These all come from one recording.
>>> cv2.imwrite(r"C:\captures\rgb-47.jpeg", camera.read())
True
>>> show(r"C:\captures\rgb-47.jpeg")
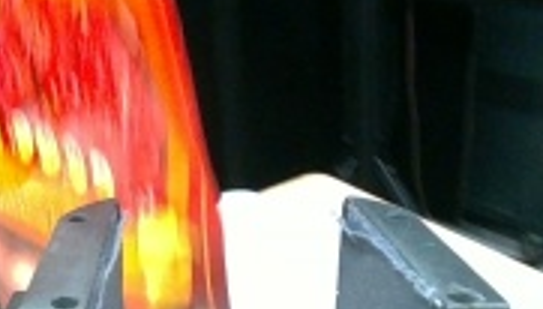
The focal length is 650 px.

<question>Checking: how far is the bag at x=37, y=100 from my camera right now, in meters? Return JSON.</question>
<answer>{"answer_m": 0.15}</answer>
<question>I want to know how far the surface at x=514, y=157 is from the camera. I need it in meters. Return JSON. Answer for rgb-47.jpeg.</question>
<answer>{"answer_m": 1.77}</answer>
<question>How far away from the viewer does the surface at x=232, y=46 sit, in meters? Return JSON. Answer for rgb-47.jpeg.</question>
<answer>{"answer_m": 1.54}</answer>
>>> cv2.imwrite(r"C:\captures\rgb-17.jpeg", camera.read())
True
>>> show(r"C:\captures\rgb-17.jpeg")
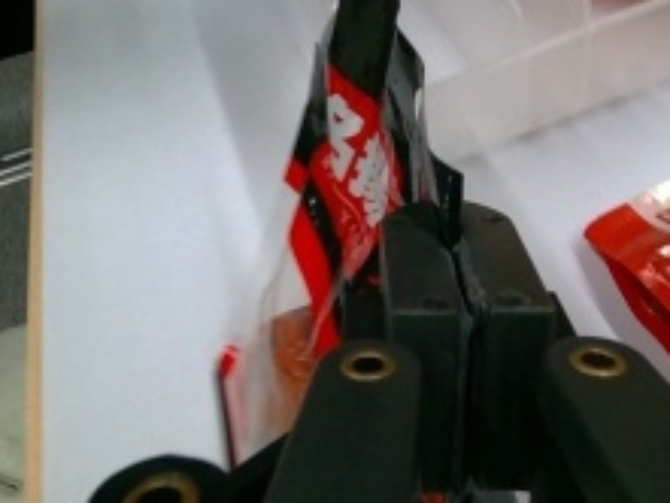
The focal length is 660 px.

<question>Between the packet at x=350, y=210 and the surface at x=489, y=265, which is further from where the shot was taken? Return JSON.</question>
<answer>{"answer": "packet at x=350, y=210"}</answer>
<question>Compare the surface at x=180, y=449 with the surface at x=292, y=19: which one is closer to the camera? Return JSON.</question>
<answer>{"answer": "surface at x=180, y=449"}</answer>
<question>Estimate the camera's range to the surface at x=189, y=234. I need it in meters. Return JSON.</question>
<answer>{"answer_m": 0.27}</answer>
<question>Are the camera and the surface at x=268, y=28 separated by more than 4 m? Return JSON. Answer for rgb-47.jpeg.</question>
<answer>{"answer": false}</answer>
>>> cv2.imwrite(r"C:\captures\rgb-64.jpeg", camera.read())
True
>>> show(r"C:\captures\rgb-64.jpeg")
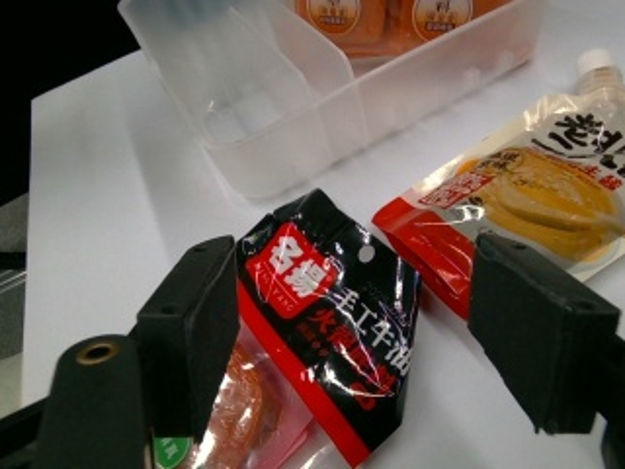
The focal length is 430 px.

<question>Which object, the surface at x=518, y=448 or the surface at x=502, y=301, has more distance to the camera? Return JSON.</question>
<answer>{"answer": "surface at x=518, y=448"}</answer>
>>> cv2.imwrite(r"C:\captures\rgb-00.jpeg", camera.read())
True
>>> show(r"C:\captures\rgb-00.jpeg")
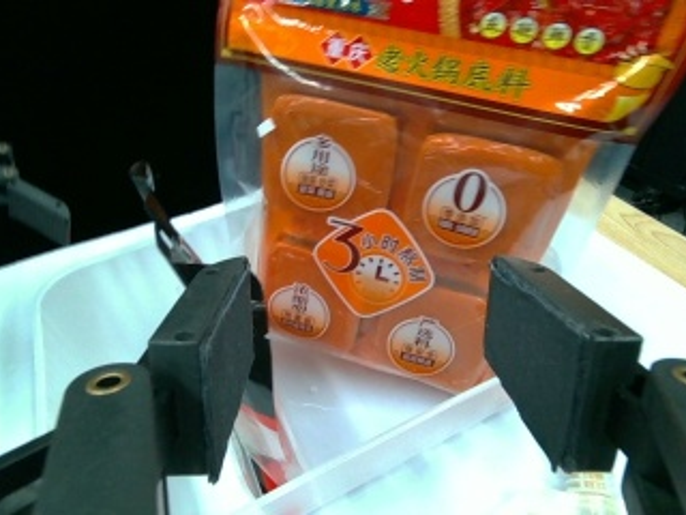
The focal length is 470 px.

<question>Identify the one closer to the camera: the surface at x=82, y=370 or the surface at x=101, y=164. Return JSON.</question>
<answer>{"answer": "surface at x=82, y=370"}</answer>
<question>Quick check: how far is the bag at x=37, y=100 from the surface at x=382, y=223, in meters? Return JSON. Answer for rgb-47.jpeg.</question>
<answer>{"answer_m": 0.09}</answer>
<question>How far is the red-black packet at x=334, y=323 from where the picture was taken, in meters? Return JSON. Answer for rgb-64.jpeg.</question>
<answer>{"answer_m": 0.17}</answer>
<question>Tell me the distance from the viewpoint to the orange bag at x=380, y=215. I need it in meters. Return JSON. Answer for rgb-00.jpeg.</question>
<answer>{"answer_m": 0.22}</answer>
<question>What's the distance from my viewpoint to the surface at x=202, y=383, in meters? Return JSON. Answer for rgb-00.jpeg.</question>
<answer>{"answer_m": 0.07}</answer>
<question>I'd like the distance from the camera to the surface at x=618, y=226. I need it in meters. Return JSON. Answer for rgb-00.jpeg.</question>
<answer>{"answer_m": 0.40}</answer>
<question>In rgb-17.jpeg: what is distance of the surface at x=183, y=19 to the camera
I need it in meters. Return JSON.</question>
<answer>{"answer_m": 0.36}</answer>
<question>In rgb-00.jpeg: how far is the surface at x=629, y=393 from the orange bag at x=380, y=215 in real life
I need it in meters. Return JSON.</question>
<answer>{"answer_m": 0.15}</answer>
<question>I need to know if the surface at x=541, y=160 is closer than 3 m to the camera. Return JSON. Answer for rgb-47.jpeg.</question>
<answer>{"answer": true}</answer>
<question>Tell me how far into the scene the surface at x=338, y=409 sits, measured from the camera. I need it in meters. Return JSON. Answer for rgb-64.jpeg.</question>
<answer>{"answer_m": 0.15}</answer>
